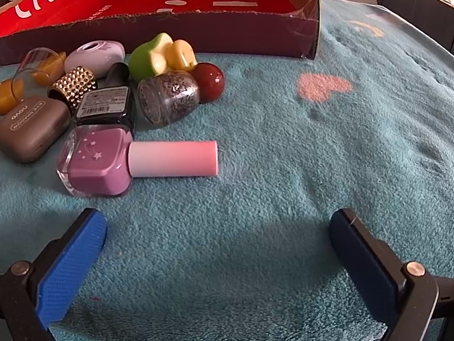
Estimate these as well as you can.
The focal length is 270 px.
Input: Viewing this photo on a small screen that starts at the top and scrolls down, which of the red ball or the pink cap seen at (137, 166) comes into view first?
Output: the red ball
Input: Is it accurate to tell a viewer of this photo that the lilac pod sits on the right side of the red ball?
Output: no
